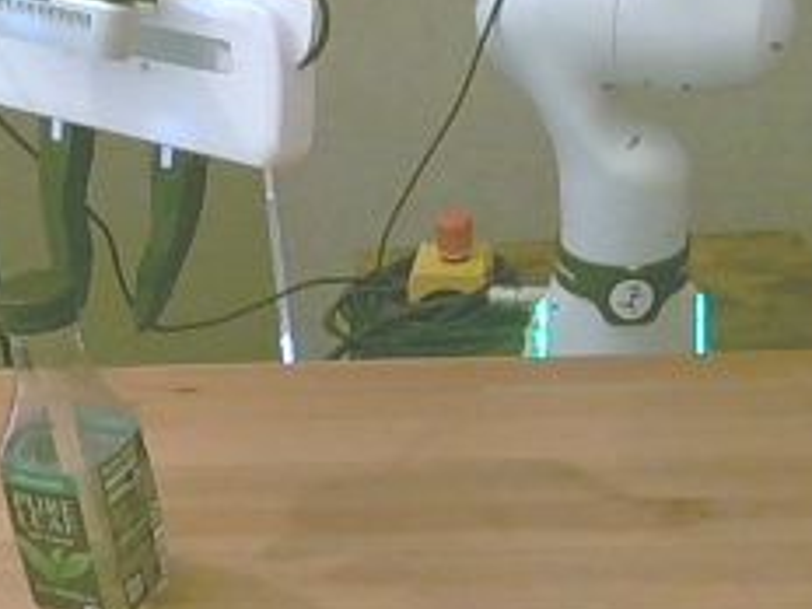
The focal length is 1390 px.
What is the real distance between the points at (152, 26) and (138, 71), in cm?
2.2
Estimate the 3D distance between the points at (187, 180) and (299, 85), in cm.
7.7
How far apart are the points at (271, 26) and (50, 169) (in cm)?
15.4
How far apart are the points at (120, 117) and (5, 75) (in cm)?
7.2
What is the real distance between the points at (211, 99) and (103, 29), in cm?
6.9
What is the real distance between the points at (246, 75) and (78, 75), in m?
0.10
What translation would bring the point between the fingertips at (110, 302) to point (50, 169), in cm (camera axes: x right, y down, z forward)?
-2.6, -6.6, -2.1
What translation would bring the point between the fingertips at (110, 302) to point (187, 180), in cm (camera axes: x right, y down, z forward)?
4.9, -5.5, -4.9
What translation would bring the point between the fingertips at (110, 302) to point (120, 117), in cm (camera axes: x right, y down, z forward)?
1.8, -8.4, -5.6
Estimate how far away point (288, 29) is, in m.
0.63
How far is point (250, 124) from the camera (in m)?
0.65
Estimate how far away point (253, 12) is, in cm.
62.8
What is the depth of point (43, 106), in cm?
69.5
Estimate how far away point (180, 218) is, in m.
0.69
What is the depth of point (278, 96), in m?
0.64
